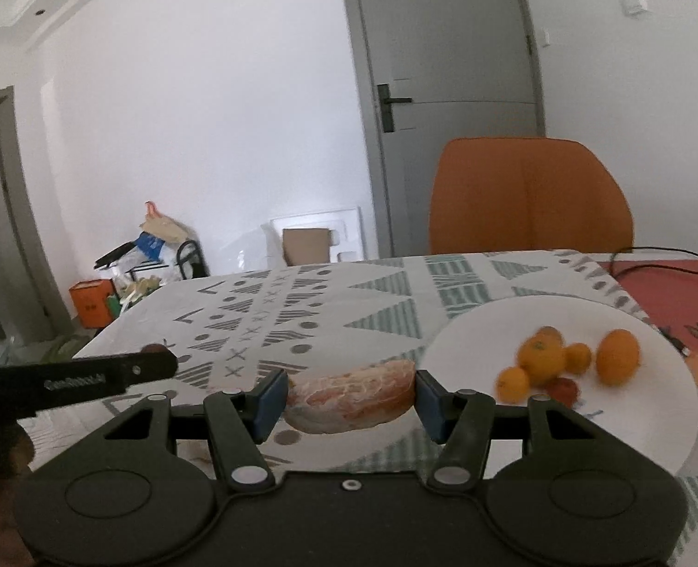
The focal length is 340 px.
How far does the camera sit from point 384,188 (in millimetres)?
1576

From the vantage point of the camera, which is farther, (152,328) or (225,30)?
(225,30)

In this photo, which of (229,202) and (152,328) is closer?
(152,328)

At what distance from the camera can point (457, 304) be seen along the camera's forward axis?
34.0 centimetres

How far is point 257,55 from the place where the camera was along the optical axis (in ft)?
4.47

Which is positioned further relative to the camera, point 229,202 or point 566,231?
point 229,202

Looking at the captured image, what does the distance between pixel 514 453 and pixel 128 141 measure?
219.0 cm

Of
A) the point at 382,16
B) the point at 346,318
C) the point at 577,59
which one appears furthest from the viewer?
the point at 382,16

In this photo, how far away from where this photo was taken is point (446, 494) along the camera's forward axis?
0.05 m

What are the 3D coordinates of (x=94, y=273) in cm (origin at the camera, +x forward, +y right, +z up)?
(199.9, -183.7, 8.8)

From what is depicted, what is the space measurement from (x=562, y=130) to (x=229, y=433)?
1606 millimetres

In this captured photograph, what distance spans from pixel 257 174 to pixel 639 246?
1650 millimetres

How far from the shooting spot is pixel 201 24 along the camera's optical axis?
1.29 meters

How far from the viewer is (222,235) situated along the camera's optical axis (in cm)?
178.4

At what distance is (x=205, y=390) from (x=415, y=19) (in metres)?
1.66

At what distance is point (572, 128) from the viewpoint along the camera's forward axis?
1.08 m

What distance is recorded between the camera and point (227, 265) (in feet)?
5.71

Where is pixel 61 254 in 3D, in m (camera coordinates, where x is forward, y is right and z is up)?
(1.896, -2.132, 0.232)

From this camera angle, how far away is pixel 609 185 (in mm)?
559

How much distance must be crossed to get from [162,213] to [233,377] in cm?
183.2

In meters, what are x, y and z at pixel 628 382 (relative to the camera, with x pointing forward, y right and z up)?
(0.183, 0.205, -0.071)

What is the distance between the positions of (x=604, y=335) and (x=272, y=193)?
163.2cm

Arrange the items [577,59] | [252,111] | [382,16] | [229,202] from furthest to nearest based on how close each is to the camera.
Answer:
[229,202] > [252,111] > [382,16] > [577,59]
